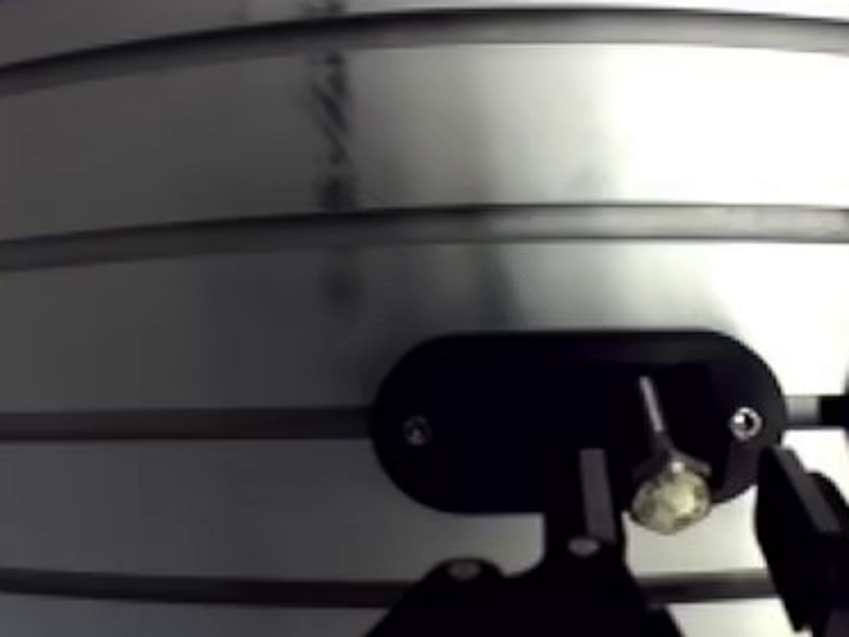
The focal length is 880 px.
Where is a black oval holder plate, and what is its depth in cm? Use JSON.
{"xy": [499, 399], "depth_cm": 21.1}
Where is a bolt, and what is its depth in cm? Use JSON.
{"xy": [745, 422], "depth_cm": 21.6}
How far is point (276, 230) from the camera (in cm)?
21.7
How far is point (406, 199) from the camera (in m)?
0.210
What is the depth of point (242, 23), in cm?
19.8
